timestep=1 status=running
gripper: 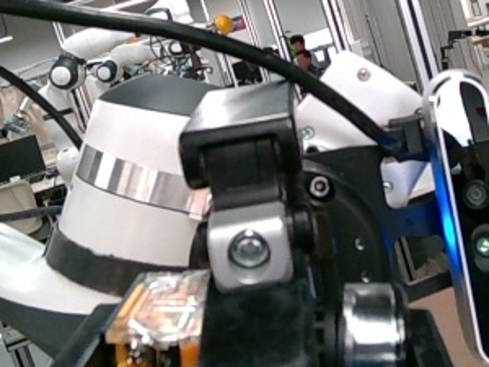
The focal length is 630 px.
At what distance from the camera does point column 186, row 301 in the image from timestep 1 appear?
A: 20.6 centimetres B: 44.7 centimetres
A: 20.6 centimetres

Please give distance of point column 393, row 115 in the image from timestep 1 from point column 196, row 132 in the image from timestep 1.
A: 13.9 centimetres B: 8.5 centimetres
A: 13.9 centimetres

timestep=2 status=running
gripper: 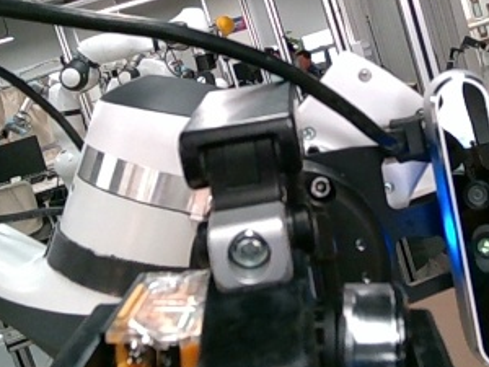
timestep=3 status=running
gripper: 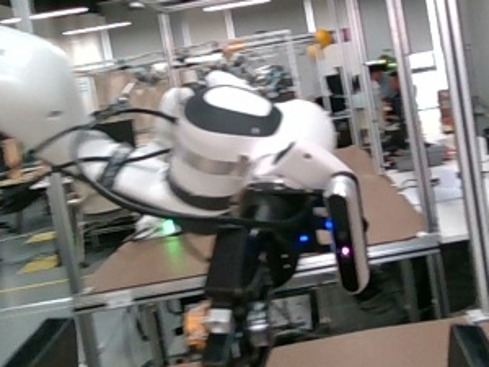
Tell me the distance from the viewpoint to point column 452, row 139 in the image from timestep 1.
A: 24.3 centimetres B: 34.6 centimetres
A: 24.3 centimetres

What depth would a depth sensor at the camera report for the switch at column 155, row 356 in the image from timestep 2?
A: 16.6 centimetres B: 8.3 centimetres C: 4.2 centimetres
A: 16.6 centimetres

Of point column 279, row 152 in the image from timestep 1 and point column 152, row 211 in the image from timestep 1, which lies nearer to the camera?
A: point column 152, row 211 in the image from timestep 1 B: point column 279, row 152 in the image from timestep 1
B: point column 279, row 152 in the image from timestep 1

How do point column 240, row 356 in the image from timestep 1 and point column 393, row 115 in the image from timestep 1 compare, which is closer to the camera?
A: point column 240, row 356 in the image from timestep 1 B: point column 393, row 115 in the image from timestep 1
A: point column 240, row 356 in the image from timestep 1

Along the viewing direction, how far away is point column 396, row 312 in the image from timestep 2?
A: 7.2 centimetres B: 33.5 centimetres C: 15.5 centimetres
C: 15.5 centimetres

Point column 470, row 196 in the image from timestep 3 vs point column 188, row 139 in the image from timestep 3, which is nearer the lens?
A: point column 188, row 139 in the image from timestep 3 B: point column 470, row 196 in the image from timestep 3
A: point column 188, row 139 in the image from timestep 3

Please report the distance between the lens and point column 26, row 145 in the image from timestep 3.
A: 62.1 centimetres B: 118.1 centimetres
A: 62.1 centimetres

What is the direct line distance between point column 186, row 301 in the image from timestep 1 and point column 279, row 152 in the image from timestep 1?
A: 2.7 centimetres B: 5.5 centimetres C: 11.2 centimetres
B: 5.5 centimetres

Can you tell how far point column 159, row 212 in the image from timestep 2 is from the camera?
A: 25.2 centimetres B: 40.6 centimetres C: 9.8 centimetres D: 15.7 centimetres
B: 40.6 centimetres

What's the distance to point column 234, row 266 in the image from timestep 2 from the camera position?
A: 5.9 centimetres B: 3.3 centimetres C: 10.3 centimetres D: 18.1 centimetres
D: 18.1 centimetres

